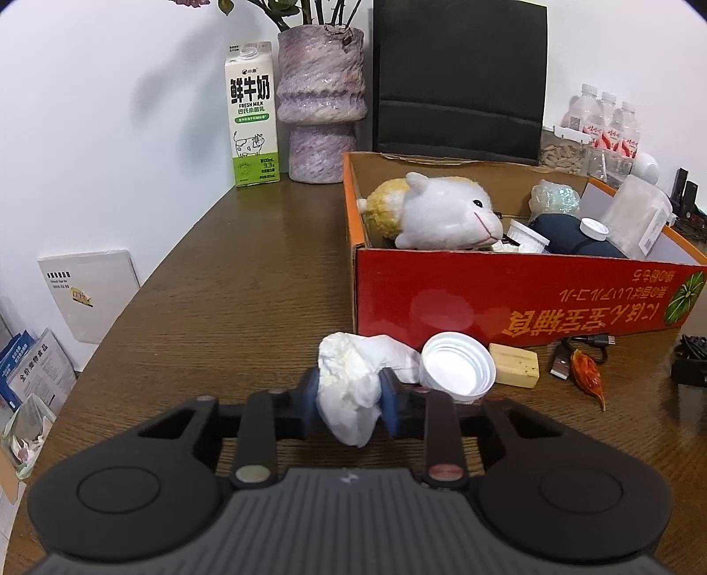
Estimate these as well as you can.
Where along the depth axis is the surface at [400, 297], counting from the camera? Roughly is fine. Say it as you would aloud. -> sixteen centimetres
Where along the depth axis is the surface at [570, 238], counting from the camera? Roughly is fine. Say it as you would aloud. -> twenty-five centimetres
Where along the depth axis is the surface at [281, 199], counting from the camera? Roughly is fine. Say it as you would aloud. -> forty-two centimetres
